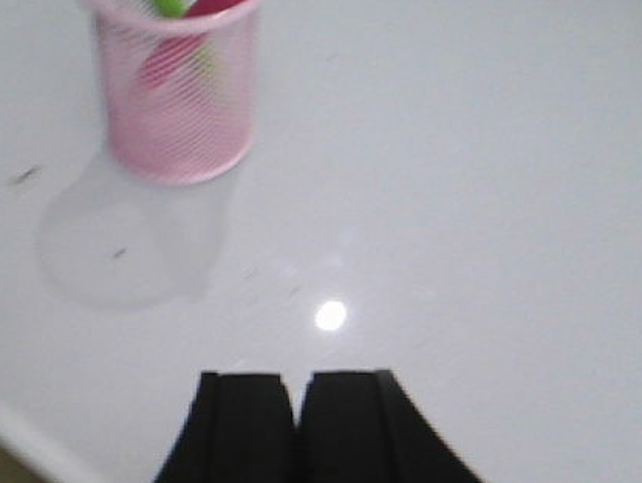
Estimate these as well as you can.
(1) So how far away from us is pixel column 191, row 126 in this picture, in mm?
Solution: 373 mm
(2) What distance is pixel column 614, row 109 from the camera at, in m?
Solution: 0.464 m
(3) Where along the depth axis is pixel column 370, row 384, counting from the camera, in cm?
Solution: 11.0 cm
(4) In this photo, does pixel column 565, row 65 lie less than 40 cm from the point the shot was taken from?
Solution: No
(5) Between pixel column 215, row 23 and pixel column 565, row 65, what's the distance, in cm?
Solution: 25.5 cm
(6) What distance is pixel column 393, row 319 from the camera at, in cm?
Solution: 35.7 cm
